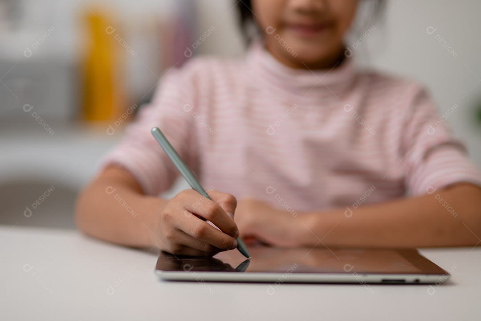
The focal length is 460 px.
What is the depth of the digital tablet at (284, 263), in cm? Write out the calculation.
Endpoints: (155, 266), (446, 270)
True size ≈ 25.9 cm
Size in pixels = √((446 - 155)² + (270 - 266)²) = 291 px
Depth = focal length · true size / size in pixels = 460 · 25.9 / 291 = 40.9 cm
